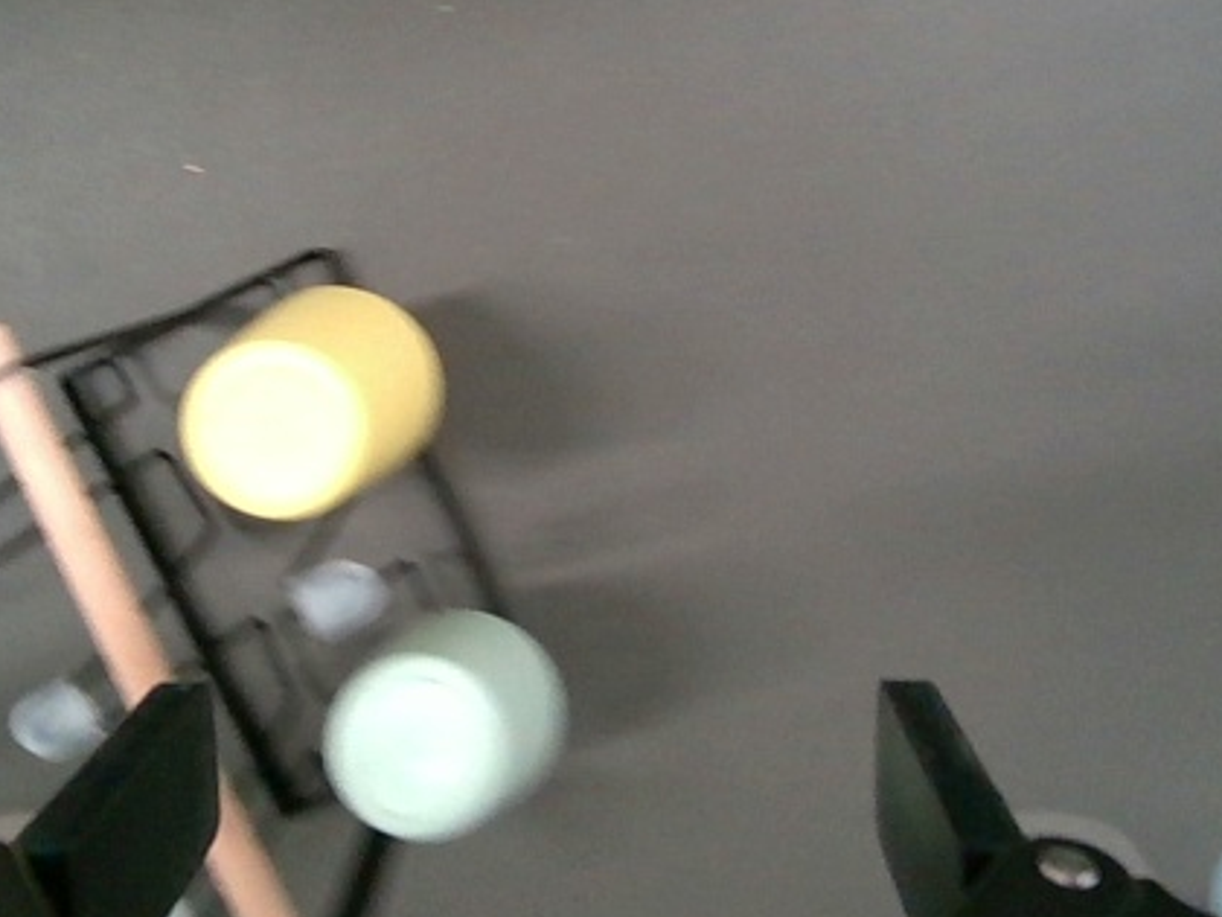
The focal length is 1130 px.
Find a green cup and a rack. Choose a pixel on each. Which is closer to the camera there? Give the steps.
Green cup: pixel (437, 723), depth ~ 36.2 cm
Rack: pixel (138, 449), depth ~ 50.1 cm
Compare the depths: 36.2 < 50.1
Closer to the camera: green cup
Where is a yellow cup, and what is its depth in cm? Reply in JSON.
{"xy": [304, 406], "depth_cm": 34.4}
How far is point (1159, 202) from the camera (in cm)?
49.8
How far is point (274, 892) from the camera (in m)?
0.34
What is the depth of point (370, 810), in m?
0.37
